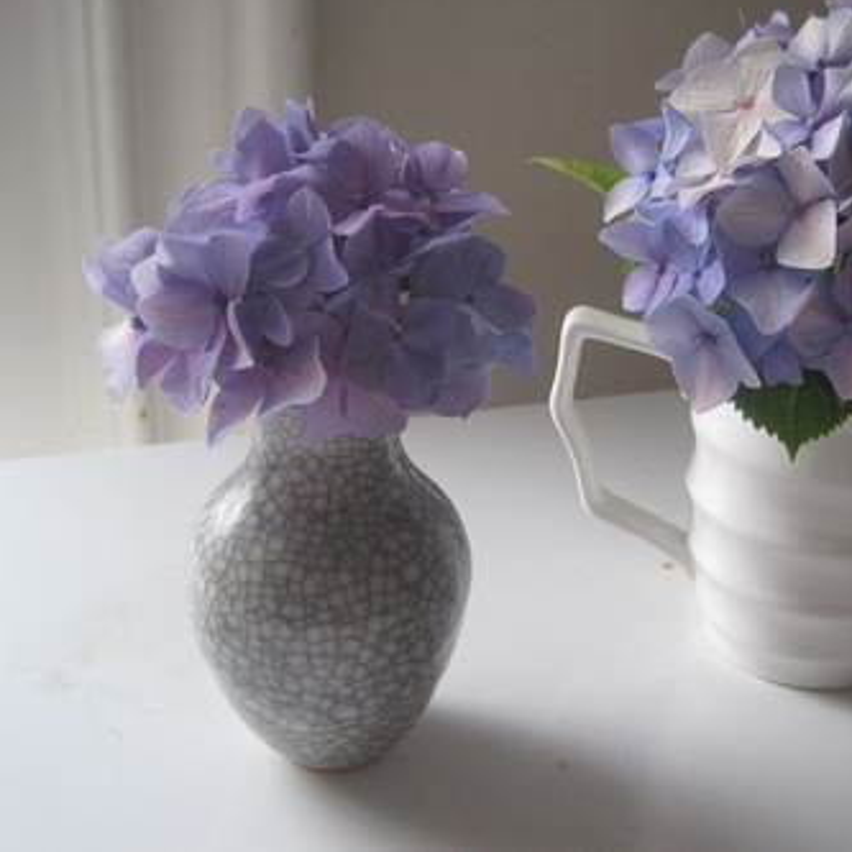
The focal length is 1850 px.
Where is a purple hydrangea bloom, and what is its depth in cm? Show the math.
Pixel: (315, 282)
Edge pixels: (95, 287), (530, 298)
Apparent size = √((530 − 95)² + (298 − 287)²) = 435 px
True size ≈ 12.8 cm
Depth = focal length × true size / apparent size = 1850 × 12.8 / 435 = 54.4 cm
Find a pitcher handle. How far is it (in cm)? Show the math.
Pixel: (579, 438)
Edge pixels: (574, 308), (689, 574)
Apparent size = √((689 − 574)² + (574 − 308)²) = 290 px
True size ≈ 11.1 cm
Depth = focal length × true size / apparent size = 1850 × 11.1 / 290 = 70.8 cm
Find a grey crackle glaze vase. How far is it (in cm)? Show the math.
Pixel: (328, 592)
Edge pixels: (295, 410), (336, 768)
Apparent size = √((336 − 295)² + (768 − 410)²) = 360 px
True size ≈ 11.3 cm
Depth = focal length × true size / apparent size = 1850 × 11.3 / 360 = 58.1 cm
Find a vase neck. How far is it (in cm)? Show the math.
Pixel: (328, 451)
Edge pixels: (254, 436), (405, 456)
Apparent size = √((405 − 254)² + (456 − 436)²) = 152 px
True size ≈ 4.8 cm
Depth = focal length × true size / apparent size = 1850 × 4.8 / 152 = 58.4 cm
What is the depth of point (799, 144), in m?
0.593
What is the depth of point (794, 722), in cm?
67.5
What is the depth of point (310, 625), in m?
0.571
